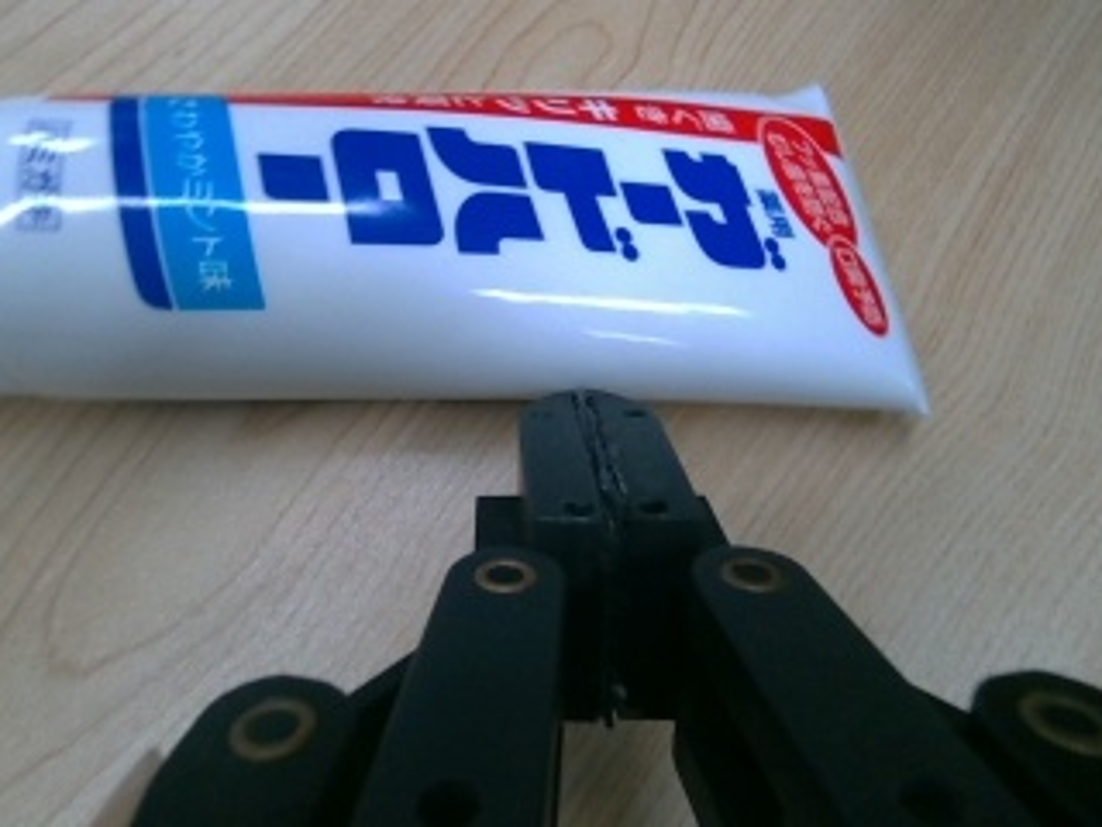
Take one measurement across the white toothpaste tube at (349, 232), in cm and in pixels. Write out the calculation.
Physical span: about 4.0 cm
Edge pixels: (347, 398), (352, 99)
Span in the image = sqrt((352 - 347)^2 + (398 - 99)^2) = 299 px
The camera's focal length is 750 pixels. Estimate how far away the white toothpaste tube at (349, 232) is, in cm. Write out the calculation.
Depth = focal length * physical span / span in the image = 750 * 4.0 / 299 = 10.0 cm
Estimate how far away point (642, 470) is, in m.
0.082
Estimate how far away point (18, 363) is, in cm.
9.4
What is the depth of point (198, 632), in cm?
10.8
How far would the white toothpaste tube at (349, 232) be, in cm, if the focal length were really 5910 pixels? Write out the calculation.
Depth = focal length * physical span / span in the image = 5910 * 4.0 / 299 = 79.1 cm
